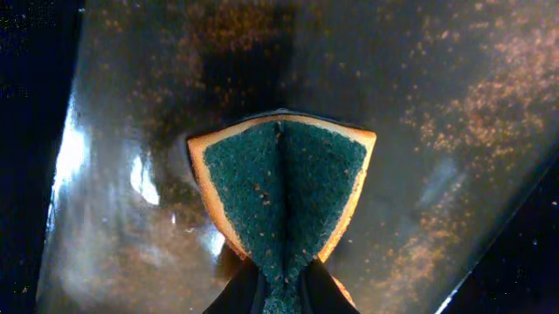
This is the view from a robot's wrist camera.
What depth does the camera see point 393,270 at in centimetres? Answer in JSON.
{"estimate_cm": 13.2}
Could you tell me how far apart point 137,60 and point 260,214 really are in centimetres? Answer in JSON.
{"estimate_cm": 5.9}
What depth does the camera see point 402,208 at in centimetres? Answer in JSON.
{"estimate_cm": 12.0}
How far into the scene is point 260,214, counting from the camera in centimetres? Answer in JSON.
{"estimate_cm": 8.4}
